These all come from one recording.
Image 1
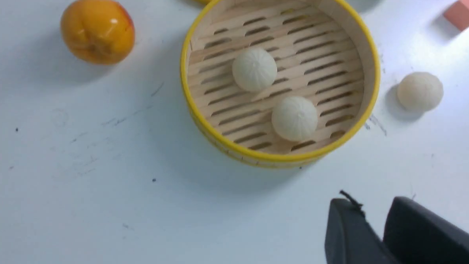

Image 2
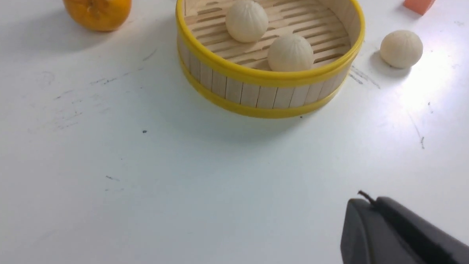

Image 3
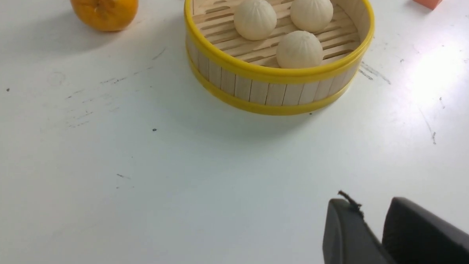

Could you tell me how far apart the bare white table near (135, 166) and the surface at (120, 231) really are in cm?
roughly 6.8 centimetres
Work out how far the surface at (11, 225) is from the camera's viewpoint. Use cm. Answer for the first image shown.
roughly 41.2 centimetres
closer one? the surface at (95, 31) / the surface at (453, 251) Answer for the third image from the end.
the surface at (453, 251)
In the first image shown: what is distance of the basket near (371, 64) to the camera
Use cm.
roughly 40.5 centimetres
